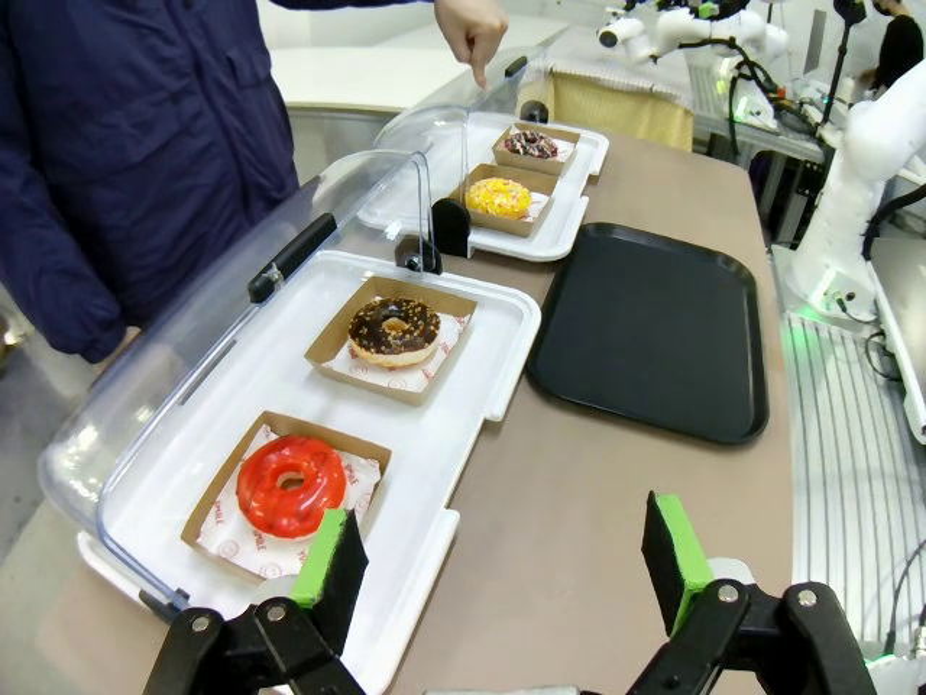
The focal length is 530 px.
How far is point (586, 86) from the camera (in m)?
1.55
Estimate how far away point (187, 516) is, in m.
0.40
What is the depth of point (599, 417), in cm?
49.1
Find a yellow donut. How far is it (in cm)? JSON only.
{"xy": [494, 196], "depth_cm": 71.1}
